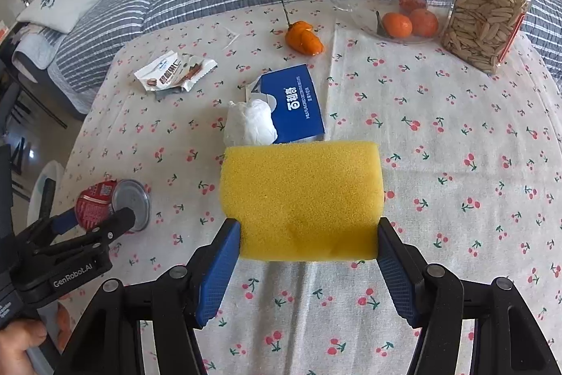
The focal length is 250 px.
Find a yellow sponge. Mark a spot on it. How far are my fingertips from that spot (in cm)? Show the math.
Where the fingertips would meet: pixel (309, 227), depth ≈ 12.9 cm
Yellow sponge: pixel (302, 198), depth ≈ 11.4 cm
Ahead = object depth - fingertip depth = 11.4 - 12.9 = -1.5 cm
Right of the fingertips ≈ -0.4 cm
Down from the fingertips ≈ -1.8 cm
Straight-line distance = √(ahead² + right² + down²) = √((-1.5)² + (-0.4)² + (-1.8)²) = 2.4 cm
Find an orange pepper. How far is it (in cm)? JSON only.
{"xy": [304, 38], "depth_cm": 25.4}
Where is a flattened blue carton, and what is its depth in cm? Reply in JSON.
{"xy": [294, 101], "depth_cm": 21.2}
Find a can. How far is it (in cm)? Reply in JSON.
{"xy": [99, 202], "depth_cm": 18.1}
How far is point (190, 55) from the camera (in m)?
0.286
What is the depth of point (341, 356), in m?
0.135
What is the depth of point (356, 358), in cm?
13.3
